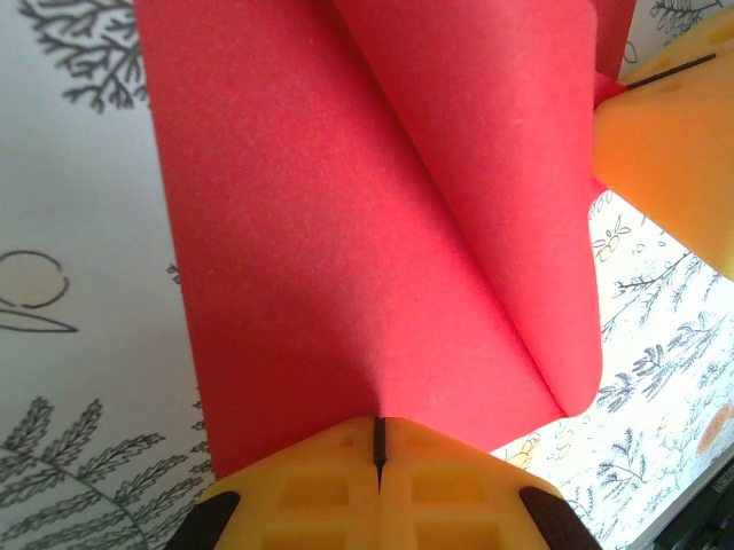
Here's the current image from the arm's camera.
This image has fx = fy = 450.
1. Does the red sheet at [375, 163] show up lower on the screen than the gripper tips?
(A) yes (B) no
B
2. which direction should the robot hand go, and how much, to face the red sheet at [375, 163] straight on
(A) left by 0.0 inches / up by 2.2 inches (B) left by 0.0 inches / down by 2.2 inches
A
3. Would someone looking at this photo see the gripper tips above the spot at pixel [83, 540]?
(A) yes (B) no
A
